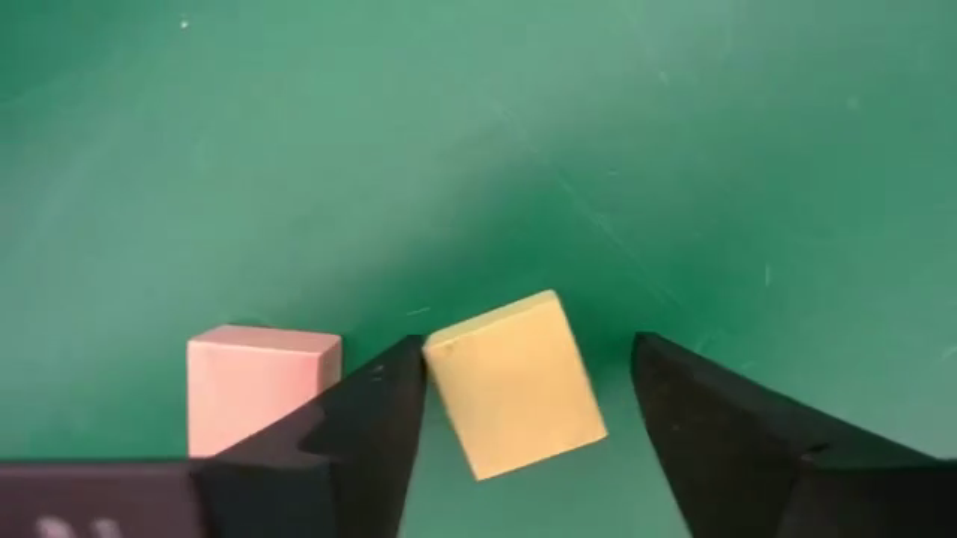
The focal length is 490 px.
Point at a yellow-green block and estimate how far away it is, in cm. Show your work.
Location: (516, 387)
Opposite edges: (446, 412), (582, 361)
Size in the image = sqrt((582 - 446)**2 + (412 - 361)**2) = 145 px
Physical size ~ 2.8 cm
Depth = focal length * physical size / size in the image = 490 * 2.8 / 145 = 9.5 cm
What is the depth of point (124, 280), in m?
0.12
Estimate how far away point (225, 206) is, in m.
0.12
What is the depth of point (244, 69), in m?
0.11
